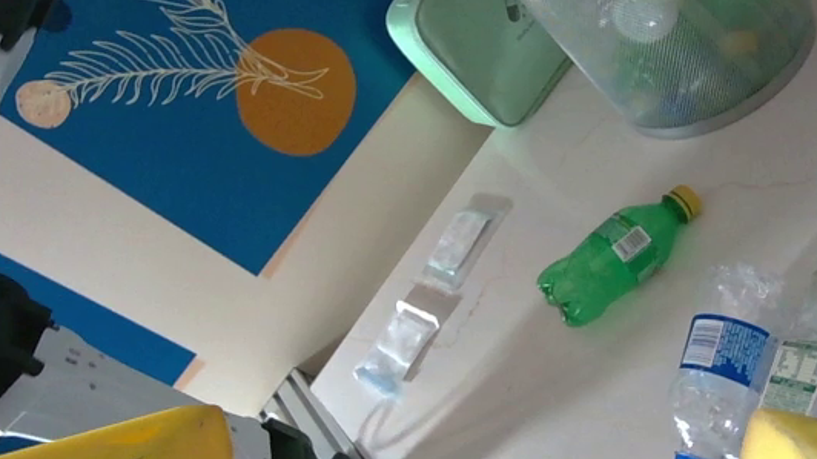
Prompt: If this photo were flipped left to right, which half would the blue-labelled bottle located at <716, 375> appear in, left or right?
Response: left

Prompt: If I draw an arrow from the blue-labelled bottle located at <716, 375> to the gripper, does it point left or right?
Response: left

